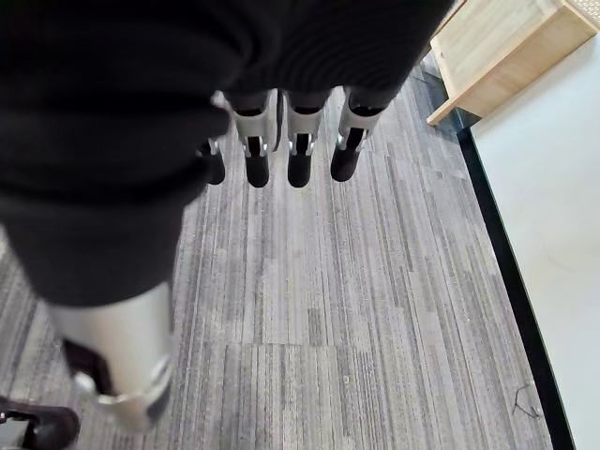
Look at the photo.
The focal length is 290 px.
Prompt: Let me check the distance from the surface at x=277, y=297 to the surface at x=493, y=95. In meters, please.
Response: 0.956 meters

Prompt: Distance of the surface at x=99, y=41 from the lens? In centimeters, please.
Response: 4.4 centimeters

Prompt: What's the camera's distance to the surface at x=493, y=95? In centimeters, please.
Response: 93.5 centimeters

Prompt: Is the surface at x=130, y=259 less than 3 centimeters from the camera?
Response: no

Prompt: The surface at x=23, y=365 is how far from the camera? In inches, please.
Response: 16.0 inches

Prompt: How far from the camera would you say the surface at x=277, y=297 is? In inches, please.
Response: 22.6 inches

